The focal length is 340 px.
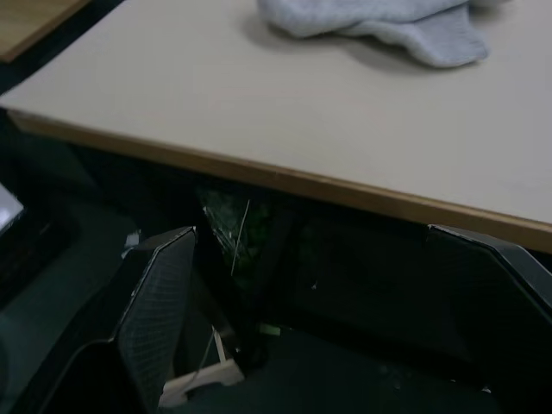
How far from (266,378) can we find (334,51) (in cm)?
76.4

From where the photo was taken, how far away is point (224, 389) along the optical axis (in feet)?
2.613

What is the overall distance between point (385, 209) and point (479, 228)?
0.048 m

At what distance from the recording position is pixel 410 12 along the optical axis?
23.0 centimetres

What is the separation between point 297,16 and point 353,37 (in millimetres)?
44

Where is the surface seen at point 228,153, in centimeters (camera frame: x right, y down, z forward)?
(-2.9, -3.3, 21.1)

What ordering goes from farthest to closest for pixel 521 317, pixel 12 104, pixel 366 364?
pixel 366 364 > pixel 12 104 > pixel 521 317

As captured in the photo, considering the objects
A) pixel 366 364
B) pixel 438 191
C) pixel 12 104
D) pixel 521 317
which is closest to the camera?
pixel 521 317

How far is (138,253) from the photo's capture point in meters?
0.078

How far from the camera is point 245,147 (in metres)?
0.212

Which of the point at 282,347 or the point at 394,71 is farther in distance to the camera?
the point at 282,347

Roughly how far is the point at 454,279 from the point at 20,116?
31.5 cm

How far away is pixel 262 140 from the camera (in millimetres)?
212

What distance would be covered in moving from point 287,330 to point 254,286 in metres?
0.140

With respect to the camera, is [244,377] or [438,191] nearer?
[438,191]

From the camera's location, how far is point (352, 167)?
7.54 inches

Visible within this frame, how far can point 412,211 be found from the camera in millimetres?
185

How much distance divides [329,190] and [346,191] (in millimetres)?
10

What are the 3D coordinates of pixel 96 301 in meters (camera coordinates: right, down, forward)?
(-0.035, 0.018, 0.065)

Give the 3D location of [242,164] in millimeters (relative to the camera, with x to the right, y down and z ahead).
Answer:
(-20, -26, 209)

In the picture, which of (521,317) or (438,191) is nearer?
(521,317)

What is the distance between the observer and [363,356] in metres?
0.804

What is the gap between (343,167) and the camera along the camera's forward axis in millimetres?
192
